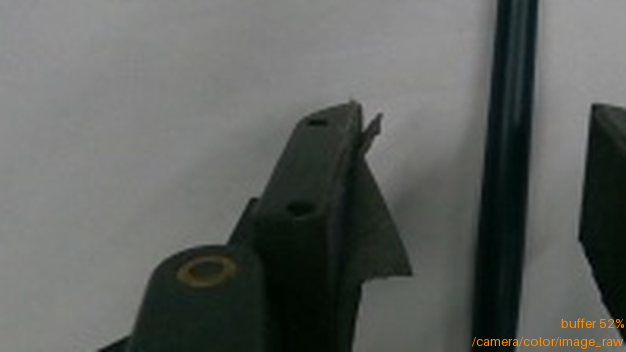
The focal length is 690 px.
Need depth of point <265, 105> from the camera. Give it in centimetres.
12.3cm
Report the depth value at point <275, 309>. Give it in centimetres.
7.5cm
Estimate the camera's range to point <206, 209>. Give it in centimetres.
12.7cm
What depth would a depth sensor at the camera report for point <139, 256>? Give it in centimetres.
13.1cm
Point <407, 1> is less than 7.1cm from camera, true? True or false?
False
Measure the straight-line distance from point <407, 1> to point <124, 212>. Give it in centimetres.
6.3cm
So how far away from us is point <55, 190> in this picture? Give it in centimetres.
13.1cm
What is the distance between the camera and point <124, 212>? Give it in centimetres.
13.0cm
